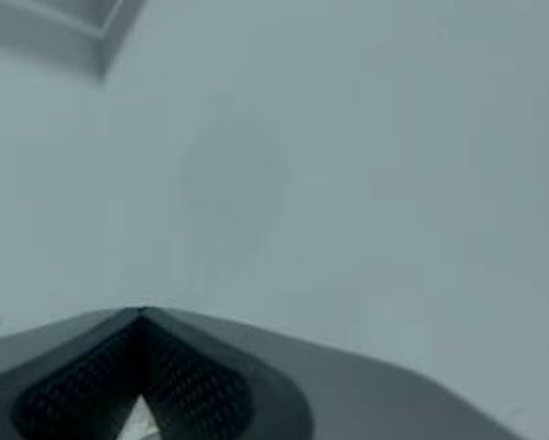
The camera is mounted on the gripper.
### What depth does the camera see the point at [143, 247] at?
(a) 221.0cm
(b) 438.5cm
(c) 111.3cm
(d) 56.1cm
d

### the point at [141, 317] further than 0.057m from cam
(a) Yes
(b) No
a

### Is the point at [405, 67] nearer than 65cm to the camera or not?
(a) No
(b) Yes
b

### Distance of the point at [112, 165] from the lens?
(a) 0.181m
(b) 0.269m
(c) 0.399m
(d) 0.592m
d

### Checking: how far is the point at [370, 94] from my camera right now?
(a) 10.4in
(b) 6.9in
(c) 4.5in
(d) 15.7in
d

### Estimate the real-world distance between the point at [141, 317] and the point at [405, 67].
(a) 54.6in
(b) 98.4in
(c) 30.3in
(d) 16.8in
d

